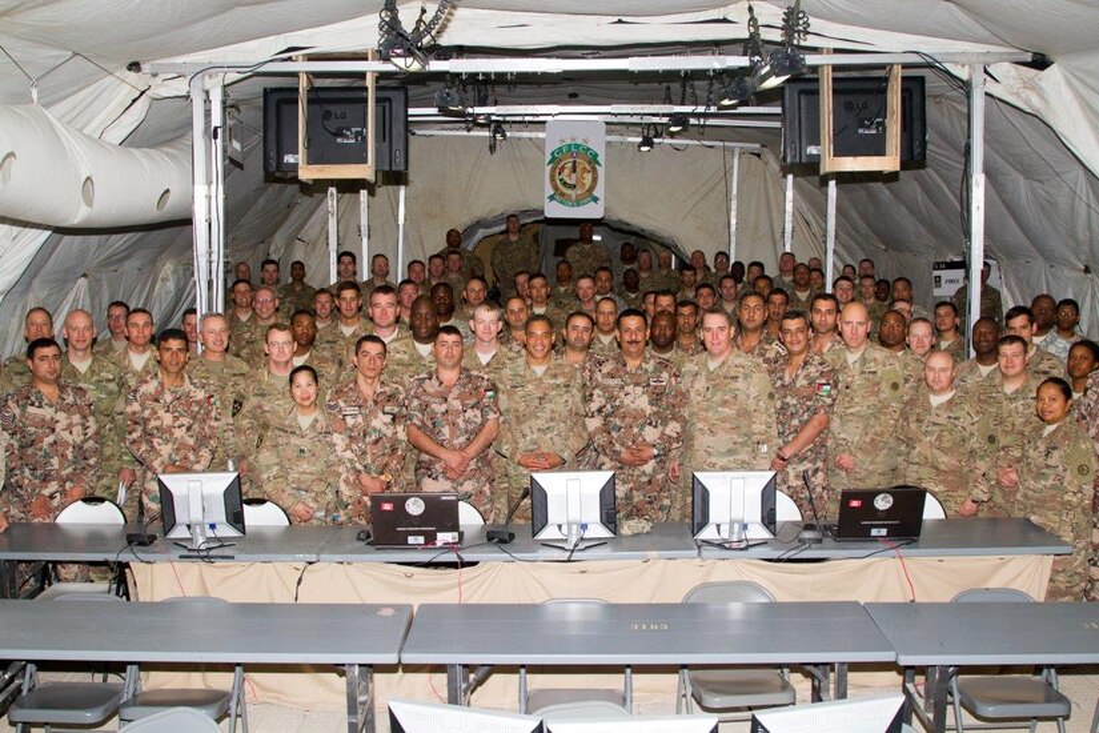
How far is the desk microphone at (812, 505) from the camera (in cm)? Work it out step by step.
Edge pixels: (803, 470), (820, 540)
True span across the line of sight ≈ 33.7 cm
Span in pixels = sqrt((820 - 803)^2 + (540 - 470)^2) = 72 px
Focal length ≈ 970 px
Depth = focal length * true span / span in pixels = 970 * 33.7 / 72 = 454.0 cm
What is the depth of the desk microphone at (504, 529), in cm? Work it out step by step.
Edge pixels: (530, 489), (486, 540)
True span across the line of sight ≈ 31.2 cm
Span in pixels = sqrt((530 - 486)^2 + (540 - 489)^2) = 67 px
Depth = focal length * true span / span in pixels = 970 * 31.2 / 67 = 451.7 cm
